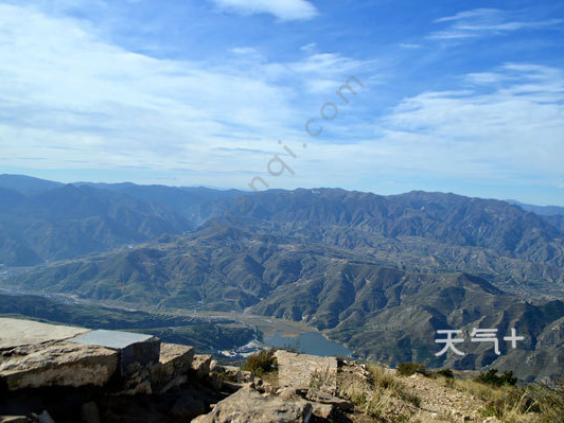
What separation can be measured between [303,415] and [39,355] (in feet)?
15.6

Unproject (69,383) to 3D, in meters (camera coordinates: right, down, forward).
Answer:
(-3.75, 3.04, 6.27)

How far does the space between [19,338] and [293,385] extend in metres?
6.85

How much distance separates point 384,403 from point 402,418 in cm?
52

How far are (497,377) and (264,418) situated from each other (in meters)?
15.5

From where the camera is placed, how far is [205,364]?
934 cm

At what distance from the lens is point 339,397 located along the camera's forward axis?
29.3ft

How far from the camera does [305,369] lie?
12.5 m

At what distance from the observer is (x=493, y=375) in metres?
16.9

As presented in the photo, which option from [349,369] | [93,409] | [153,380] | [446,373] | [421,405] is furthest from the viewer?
[446,373]

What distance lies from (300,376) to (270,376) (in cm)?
100

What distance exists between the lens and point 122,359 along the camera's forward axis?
22.5 ft

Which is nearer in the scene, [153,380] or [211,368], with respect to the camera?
[153,380]

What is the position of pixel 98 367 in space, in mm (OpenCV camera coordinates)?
(-3384, 2872, 6539)

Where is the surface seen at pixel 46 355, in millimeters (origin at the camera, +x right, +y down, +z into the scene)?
(-4211, 2578, 6341)

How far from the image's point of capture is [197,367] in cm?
908

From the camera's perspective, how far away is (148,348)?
7.42 m

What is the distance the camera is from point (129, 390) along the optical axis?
6735mm

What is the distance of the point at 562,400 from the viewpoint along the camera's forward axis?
8.23 metres

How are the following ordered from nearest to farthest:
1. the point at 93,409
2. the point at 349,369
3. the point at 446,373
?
the point at 93,409
the point at 349,369
the point at 446,373

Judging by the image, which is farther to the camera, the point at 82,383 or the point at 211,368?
the point at 211,368

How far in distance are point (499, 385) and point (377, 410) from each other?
10.7 meters
